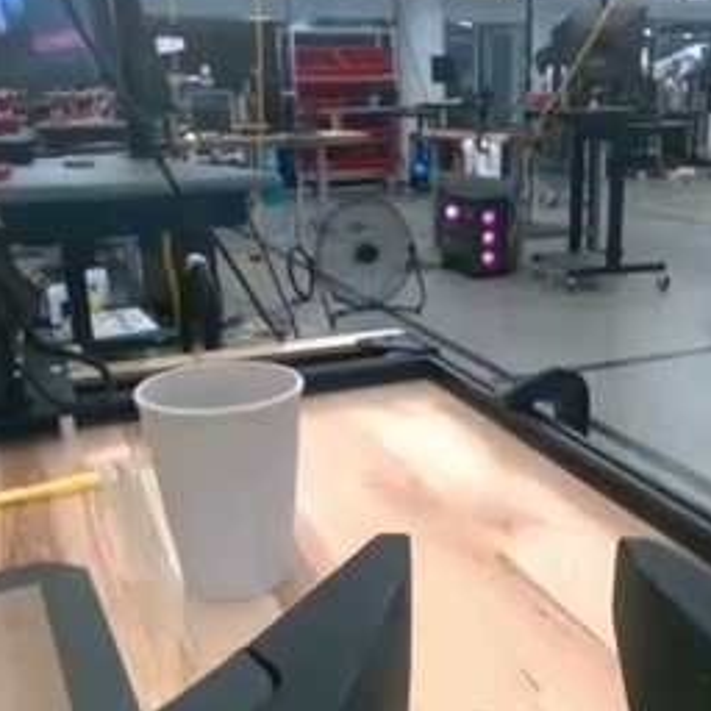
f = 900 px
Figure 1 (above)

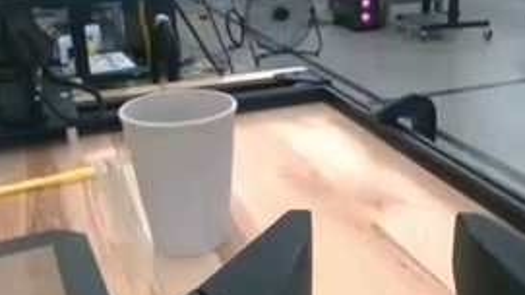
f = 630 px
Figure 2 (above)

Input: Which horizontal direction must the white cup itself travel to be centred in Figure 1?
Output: Right.
